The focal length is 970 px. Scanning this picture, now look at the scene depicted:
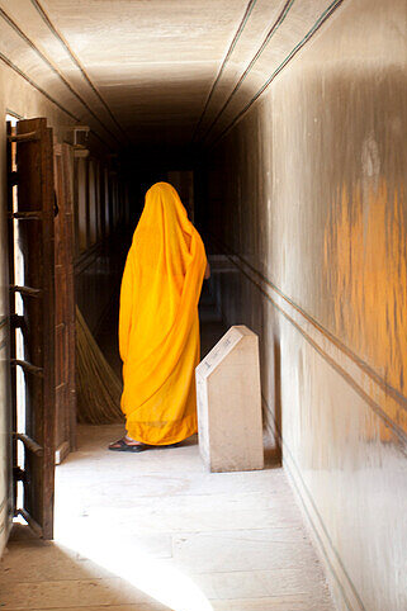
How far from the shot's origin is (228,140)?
1246 cm

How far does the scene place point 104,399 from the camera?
31.0 feet

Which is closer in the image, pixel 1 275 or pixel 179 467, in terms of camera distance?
pixel 1 275

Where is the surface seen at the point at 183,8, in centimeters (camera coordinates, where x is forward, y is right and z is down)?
(508, -10, -160)

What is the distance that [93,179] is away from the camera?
1381cm

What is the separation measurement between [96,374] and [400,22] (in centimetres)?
660

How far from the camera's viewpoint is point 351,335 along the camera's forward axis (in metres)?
4.59

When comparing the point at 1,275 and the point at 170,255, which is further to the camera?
the point at 170,255

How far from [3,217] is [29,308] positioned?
59cm

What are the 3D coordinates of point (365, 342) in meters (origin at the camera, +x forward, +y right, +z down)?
(4.22, 0.68, 0.15)

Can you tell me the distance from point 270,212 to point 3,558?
3.67m

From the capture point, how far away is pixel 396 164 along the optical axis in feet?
11.2

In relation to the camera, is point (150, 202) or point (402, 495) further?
point (150, 202)

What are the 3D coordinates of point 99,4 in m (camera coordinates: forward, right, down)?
(4.86, -0.54, -1.56)

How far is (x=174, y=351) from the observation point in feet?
27.7

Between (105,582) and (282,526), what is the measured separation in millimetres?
1337

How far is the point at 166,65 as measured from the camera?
23.7ft

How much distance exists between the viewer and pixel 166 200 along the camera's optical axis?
8690mm

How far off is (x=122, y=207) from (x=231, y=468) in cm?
1429

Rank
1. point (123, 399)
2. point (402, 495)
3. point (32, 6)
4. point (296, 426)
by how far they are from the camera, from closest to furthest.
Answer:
point (402, 495) → point (32, 6) → point (296, 426) → point (123, 399)

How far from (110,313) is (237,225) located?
14.3 feet

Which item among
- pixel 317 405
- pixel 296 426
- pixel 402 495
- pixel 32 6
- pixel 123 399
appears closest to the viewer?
pixel 402 495

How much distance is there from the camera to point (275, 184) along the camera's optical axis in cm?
764
